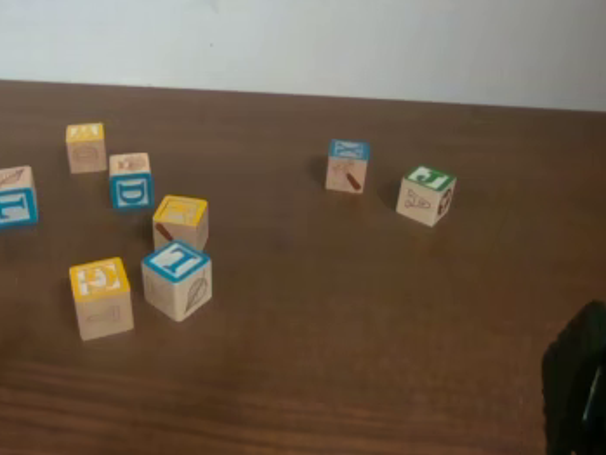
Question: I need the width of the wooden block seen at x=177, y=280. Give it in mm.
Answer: 46 mm

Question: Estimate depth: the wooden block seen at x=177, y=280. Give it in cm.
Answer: 32.2 cm

